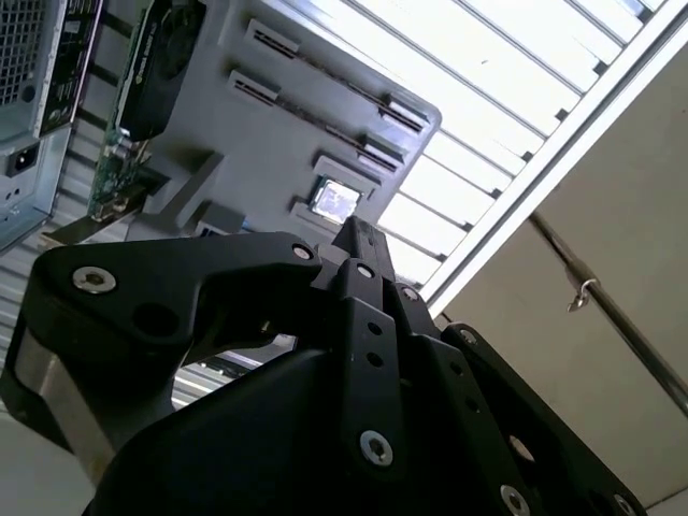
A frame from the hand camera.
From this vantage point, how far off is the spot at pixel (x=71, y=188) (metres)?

Roughly 0.378 m

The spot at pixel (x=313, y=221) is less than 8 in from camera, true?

No

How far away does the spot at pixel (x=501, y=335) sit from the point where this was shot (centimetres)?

Roughly 154.1 cm

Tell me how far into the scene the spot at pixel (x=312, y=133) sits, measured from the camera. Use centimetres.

Roughly 34.3 cm

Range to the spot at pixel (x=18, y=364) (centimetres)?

Roughly 7.4 cm

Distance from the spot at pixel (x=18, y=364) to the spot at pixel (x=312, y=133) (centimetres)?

Roughly 29.6 cm

